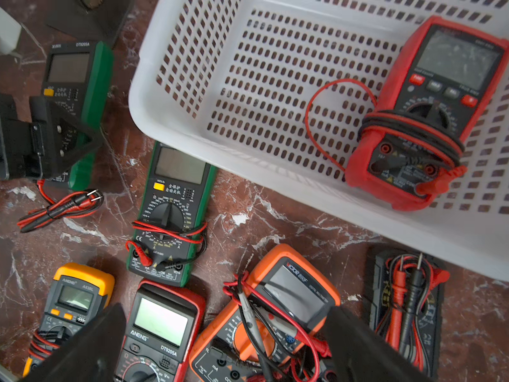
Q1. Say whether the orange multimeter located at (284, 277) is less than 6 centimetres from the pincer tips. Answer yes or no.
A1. no

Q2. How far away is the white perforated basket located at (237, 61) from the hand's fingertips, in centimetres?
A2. 29.0 centimetres.

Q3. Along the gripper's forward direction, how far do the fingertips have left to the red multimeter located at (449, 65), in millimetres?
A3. Estimated 170 millimetres.

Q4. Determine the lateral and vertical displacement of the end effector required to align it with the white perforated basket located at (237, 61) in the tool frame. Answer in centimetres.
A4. It's 1.7 centimetres right and 10.5 centimetres up.

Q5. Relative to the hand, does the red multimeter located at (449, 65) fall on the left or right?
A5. I'd say right.

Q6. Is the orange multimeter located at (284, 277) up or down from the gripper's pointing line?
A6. It's down in the gripper's frame.

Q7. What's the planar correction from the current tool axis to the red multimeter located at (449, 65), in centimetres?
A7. You'd move 21.3 centimetres right and 9.7 centimetres up.

